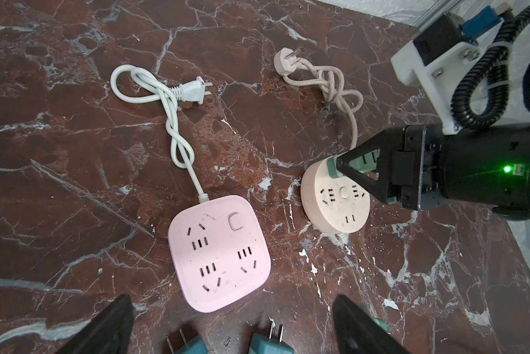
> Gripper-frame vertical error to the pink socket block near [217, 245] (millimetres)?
down by 61
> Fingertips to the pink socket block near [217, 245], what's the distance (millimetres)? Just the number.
126
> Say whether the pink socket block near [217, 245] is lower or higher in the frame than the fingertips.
higher
